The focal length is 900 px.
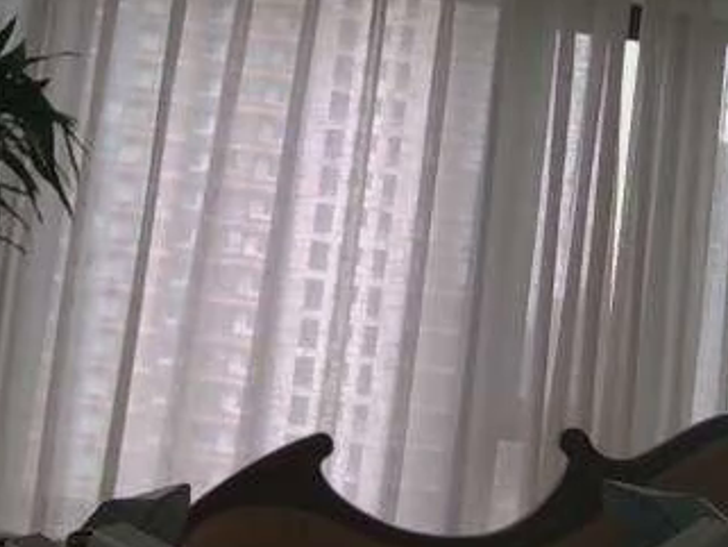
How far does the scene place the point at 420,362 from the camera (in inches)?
97.74

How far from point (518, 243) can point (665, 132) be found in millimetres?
560

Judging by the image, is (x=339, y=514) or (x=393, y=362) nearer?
(x=339, y=514)

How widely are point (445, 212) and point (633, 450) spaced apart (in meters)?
0.849

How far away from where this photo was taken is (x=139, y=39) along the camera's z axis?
8.247 feet

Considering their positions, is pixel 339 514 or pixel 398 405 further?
pixel 398 405

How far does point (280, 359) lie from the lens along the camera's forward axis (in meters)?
2.448

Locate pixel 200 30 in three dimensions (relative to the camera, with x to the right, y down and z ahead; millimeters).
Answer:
(-458, -682, 2527)

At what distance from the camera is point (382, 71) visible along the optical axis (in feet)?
8.398

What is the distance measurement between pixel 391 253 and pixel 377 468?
59.6 cm

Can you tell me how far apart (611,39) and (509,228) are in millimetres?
645

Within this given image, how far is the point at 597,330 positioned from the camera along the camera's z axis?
2543mm

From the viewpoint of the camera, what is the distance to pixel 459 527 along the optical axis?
2.440 meters

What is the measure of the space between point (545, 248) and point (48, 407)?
143.9 centimetres

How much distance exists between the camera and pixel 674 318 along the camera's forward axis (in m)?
2.574

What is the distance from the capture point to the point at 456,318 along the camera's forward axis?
98.65 inches

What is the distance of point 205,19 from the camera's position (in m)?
2.532

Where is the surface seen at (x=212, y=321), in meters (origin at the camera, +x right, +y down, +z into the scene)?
(-0.414, 0.131, 2.443)

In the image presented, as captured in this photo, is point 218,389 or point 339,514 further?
point 218,389

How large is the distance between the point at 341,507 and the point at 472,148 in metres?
1.157

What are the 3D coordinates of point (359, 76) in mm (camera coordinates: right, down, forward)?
(-12, -558, 2552)
